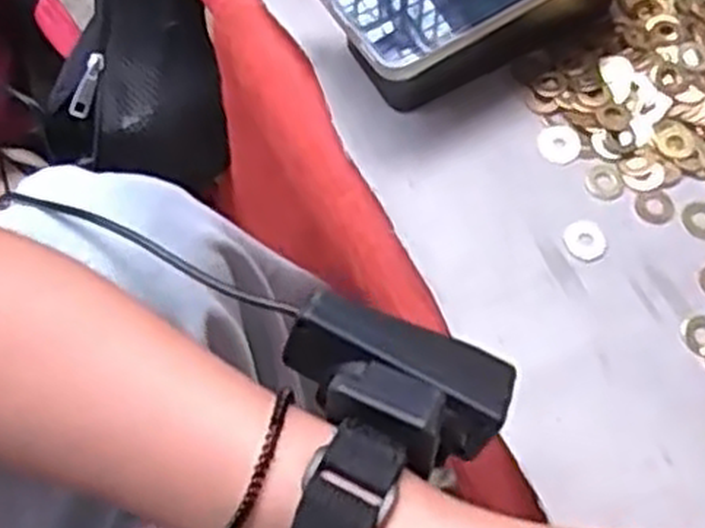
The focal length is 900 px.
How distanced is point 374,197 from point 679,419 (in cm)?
15.2

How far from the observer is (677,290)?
40.5 cm

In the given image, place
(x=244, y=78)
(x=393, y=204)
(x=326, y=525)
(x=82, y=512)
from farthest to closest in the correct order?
(x=244, y=78)
(x=393, y=204)
(x=82, y=512)
(x=326, y=525)

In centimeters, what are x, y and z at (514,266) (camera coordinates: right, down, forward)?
(7.0, 0.0, 40.4)

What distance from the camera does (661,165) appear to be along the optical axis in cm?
42.5

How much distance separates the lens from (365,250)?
423mm

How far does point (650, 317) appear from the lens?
0.400 meters

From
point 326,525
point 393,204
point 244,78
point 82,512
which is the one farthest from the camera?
point 244,78

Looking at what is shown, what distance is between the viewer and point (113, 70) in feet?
1.892

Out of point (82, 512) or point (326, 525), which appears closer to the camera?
point (326, 525)

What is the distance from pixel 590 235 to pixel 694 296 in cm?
4.8

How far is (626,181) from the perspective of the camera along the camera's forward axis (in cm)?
42.3

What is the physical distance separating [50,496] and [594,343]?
22.7 centimetres

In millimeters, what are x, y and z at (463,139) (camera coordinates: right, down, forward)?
(52, -60, 431)

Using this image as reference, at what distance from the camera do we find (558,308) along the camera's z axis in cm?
39.8

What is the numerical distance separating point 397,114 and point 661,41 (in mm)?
133

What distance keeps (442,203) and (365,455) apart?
0.557ft

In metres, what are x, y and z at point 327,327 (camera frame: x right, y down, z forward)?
(-0.008, 0.019, 0.286)

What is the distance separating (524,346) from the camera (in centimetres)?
38.6

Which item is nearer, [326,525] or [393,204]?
[326,525]

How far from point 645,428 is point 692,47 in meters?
0.185

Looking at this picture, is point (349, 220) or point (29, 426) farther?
point (349, 220)

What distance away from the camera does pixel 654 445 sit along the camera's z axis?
1.235ft
